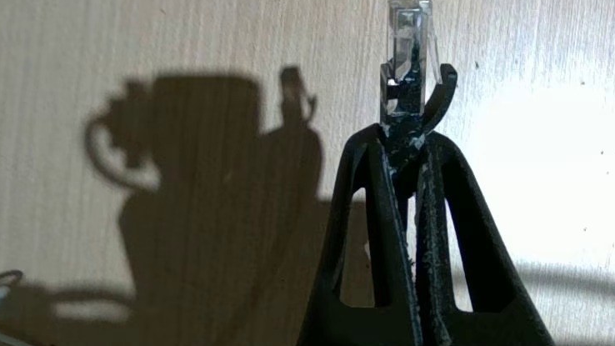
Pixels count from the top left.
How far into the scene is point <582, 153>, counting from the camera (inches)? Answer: around 9 in
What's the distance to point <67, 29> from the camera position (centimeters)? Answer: around 27 cm
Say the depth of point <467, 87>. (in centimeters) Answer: around 25 cm
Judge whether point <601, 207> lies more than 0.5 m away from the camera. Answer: no
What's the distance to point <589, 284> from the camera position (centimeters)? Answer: around 24 cm
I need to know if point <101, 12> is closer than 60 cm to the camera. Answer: yes
